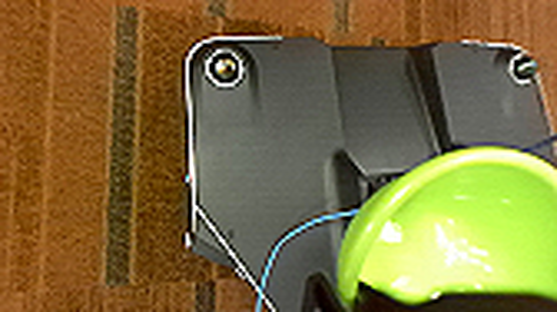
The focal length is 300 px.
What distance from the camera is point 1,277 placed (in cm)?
60.7

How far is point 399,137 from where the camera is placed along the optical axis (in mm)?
518

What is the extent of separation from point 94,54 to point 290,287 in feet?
2.101

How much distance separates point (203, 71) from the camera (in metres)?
0.437

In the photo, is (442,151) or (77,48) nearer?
(442,151)

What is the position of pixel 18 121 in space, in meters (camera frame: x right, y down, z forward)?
(-0.546, -0.073, 0.630)

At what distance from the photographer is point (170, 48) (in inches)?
27.58

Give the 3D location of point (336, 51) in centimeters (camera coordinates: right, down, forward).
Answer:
(10.4, -18.7, 53.6)

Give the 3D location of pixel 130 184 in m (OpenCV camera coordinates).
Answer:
(-0.327, 0.062, 0.667)

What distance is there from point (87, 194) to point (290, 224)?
48.6 centimetres

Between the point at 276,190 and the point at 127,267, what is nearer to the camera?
the point at 276,190

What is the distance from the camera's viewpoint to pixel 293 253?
0.412m

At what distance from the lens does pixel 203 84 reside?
1.426 feet

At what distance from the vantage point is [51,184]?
2.085ft

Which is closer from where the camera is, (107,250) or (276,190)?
(276,190)

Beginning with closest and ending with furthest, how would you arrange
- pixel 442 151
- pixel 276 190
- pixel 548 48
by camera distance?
1. pixel 276 190
2. pixel 442 151
3. pixel 548 48

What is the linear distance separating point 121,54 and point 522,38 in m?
1.180

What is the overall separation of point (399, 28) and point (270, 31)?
0.380 meters

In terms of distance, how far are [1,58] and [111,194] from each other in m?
0.362

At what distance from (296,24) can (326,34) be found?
8.4 cm

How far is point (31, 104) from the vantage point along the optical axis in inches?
25.08

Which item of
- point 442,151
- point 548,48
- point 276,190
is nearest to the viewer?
point 276,190

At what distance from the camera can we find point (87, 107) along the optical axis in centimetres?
65.8
